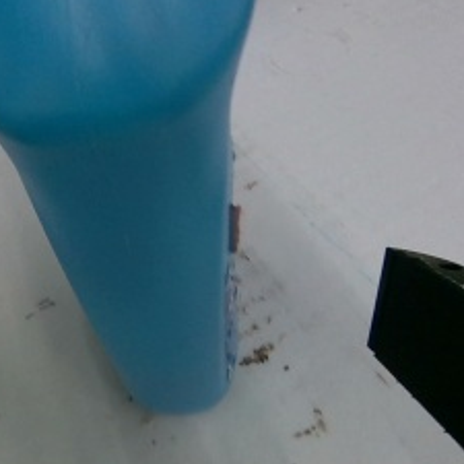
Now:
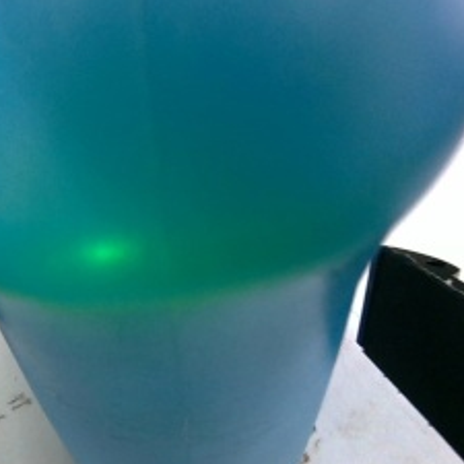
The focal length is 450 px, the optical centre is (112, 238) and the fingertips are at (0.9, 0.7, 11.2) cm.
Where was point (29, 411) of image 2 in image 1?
[53, 310]
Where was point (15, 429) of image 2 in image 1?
[42, 324]
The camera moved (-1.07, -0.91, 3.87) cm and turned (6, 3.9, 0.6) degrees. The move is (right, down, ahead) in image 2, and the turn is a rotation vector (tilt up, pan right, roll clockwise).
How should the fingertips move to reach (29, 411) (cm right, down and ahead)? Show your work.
Match in image 1: (53, 310)
Lens distortion: small
Corrected for the turn = (53, 310) rotated by (-6, -3.9, -0.6) degrees = (21, 361)
Parallax in y = 361 - 411 = -50 px
Pixels from centre = 361 - 238 = 123 px
Depth = (focal length * move down - pixels from centre * move ahead) / parallax = (450 * (-0.91) - 123 * 3.87) / (-50) = (-409.5 - 476.01) / (-50) = -885.51 / (-50) = 17.7 cm
Right of the camera = (x - centre x) * depth / focal length = (29 - 112) * 17.7 / 450 = -3.3 cm
Down from the camera = (y - centre y) * depth / focal length = (411 - 238) * 17.7 / 450 = 6.8 cm
From the fingertips = (right, down, depth) - fingertips = (-3.3, 6.8, 17.7) - (0.9, 0.7, 11.2) = (-4.2, 6.1, 6.5) cm
Between the fingers? no
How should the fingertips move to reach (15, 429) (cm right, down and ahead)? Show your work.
Match in image 1: (42, 324)
Lens distortion: small
Corrected for the turn = (42, 324) rotated by (-6, -3.9, -0.6) degrees = (9, 376)
Parallax in y = 376 - 429 = -53 px
Pixels from centre = 376 - 238 = 138 px
Depth = (focal length * move down - pixels from centre * move ahead) / parallax = (450 * (-0.91) - 138 * 3.87) / (-53) = (-409.5 - 534.06) / (-53) = -943.56 / (-53) = 17.8 cm
Right of the camera = (x - centre x) * depth / focal length = (15 - 112) * 17.8 / 450 = -3.8 cm
Down from the camera = (y - centre y) * depth / focal length = (429 - 238) * 17.8 / 450 = 7.6 cm
From the fingertips = (right, down, depth) - fingertips = (-3.8, 7.6, 17.8) - (0.9, 0.7, 11.2) = (-4.7, 6.9, 6.6) cm
Between the fingers? no
